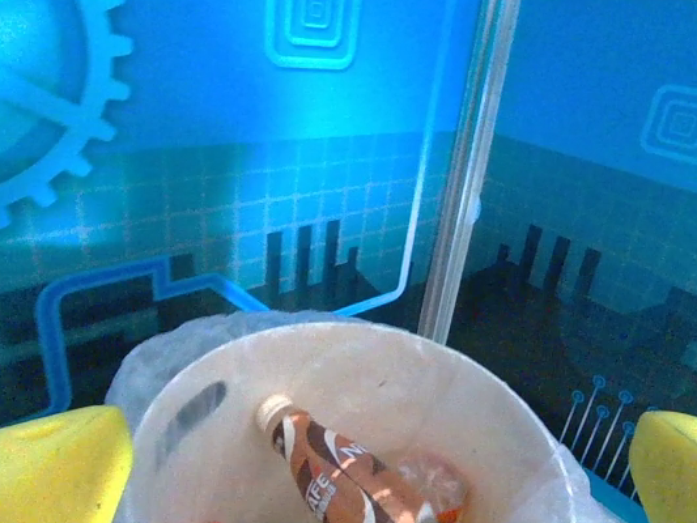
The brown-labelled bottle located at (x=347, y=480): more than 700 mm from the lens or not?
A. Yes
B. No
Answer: B
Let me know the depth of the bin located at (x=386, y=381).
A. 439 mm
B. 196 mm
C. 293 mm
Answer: A
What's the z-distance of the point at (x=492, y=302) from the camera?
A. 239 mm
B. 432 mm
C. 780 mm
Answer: C
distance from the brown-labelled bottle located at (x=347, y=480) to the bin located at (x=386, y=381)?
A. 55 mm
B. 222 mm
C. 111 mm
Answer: C
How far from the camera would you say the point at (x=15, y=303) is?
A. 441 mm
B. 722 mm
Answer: A
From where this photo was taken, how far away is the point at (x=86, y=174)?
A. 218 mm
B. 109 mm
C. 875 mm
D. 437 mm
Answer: D
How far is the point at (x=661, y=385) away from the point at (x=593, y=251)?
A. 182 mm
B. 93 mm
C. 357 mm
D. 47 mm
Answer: A
